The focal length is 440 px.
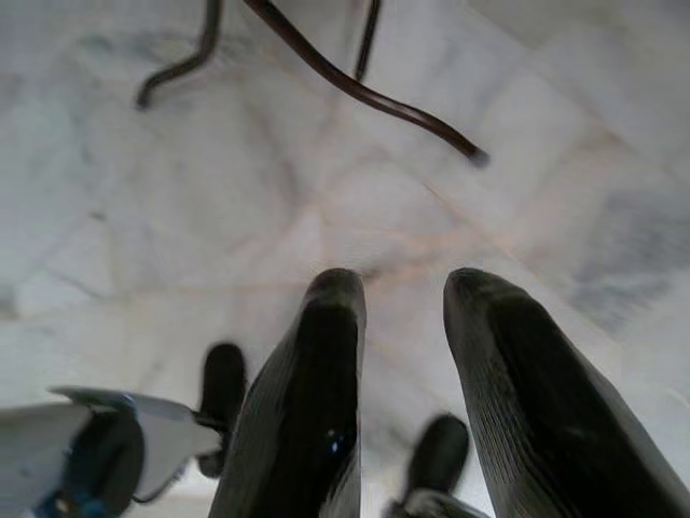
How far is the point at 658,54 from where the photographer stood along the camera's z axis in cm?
83.6

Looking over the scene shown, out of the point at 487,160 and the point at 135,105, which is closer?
the point at 487,160

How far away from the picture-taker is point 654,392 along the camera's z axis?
59.1 cm

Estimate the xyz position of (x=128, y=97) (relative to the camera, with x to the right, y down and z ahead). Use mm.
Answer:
(-433, -319, 859)

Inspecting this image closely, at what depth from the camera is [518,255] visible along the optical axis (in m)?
0.655

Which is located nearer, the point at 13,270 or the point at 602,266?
the point at 602,266

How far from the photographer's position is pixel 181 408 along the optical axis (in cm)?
47.7

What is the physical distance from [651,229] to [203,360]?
2.335 feet

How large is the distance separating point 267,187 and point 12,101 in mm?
606

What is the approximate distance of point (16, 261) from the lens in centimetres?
83.1

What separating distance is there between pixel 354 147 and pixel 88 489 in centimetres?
59.0

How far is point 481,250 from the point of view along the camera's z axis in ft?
2.178

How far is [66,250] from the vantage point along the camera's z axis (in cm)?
81.6

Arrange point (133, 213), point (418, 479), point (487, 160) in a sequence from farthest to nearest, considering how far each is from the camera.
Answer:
point (133, 213)
point (487, 160)
point (418, 479)

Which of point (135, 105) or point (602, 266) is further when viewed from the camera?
point (135, 105)

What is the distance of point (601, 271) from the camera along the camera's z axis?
0.634 meters

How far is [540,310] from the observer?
0.241ft

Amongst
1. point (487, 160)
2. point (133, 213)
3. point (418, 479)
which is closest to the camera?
point (418, 479)

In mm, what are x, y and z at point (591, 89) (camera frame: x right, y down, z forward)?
(455, -315, 805)

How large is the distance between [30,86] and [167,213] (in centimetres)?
43.9

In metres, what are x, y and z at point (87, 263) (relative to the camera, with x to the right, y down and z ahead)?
(-0.478, 0.010, 0.799)

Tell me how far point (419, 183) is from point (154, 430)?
50.5 centimetres

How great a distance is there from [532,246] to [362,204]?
26.8 cm
